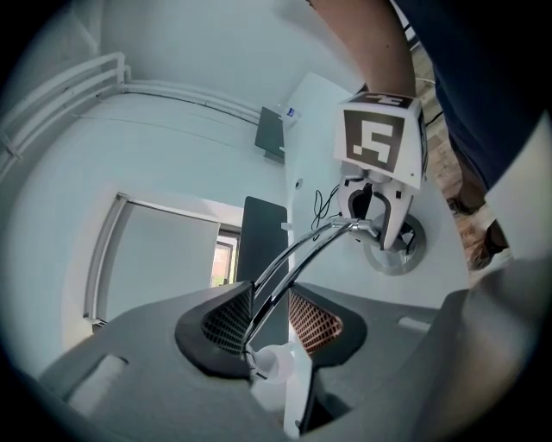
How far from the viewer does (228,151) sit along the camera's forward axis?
83.2cm

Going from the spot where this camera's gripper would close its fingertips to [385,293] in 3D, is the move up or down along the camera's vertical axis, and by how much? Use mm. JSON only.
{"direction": "down", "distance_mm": 131}

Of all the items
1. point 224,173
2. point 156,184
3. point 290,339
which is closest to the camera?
point 290,339

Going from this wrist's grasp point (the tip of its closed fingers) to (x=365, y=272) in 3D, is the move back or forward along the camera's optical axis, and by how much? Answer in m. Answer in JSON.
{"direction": "forward", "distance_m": 0.195}

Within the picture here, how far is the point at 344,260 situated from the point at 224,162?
84.1 centimetres

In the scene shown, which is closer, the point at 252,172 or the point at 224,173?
the point at 224,173

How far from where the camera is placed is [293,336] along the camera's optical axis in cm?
46.0

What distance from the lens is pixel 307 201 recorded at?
61.4 cm

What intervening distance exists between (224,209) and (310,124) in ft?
2.506

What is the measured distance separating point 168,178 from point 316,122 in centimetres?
91.0

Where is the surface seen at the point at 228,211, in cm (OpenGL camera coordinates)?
(-26.1, 4.3, -72.0)

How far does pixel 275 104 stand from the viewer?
1.185m

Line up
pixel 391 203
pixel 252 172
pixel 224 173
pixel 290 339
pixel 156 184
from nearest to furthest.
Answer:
pixel 391 203
pixel 290 339
pixel 156 184
pixel 224 173
pixel 252 172

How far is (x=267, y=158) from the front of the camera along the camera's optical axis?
100.4 cm

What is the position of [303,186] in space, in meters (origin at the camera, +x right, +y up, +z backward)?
(0.152, 0.174, -0.675)

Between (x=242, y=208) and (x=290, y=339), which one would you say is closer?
(x=290, y=339)

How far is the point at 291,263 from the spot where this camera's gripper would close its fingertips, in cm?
53.6

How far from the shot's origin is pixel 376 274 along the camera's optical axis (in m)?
0.275

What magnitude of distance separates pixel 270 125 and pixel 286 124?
0.193 m

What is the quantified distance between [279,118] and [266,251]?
1.386 meters

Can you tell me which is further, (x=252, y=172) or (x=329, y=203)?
(x=252, y=172)

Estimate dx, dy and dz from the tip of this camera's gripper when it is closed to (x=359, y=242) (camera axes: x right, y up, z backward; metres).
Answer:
(0.242, -0.014, -0.233)

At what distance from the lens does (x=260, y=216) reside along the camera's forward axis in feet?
2.042

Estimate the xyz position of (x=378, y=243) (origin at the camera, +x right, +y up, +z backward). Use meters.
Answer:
(0.157, -0.036, -0.166)

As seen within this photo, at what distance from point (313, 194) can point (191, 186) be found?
619mm

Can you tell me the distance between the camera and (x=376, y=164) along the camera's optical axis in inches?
3.87

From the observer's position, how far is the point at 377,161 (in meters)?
0.096
